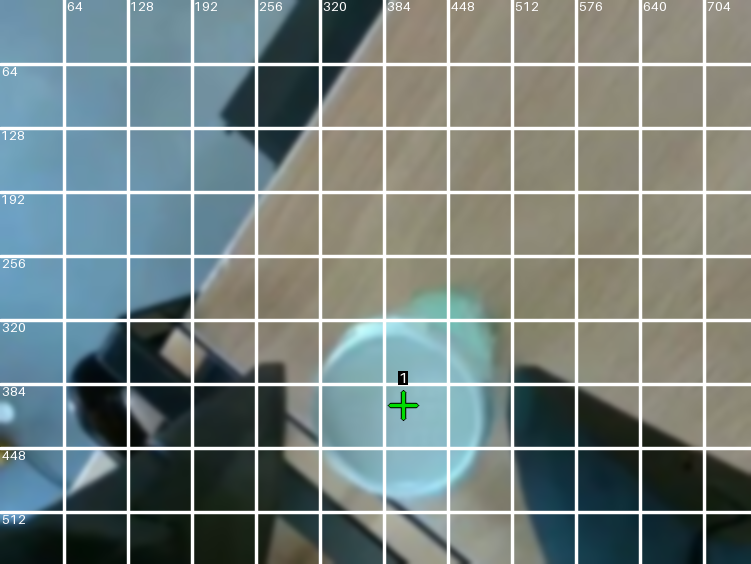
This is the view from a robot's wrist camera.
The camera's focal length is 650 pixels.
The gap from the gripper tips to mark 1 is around 1.4 centimetres.
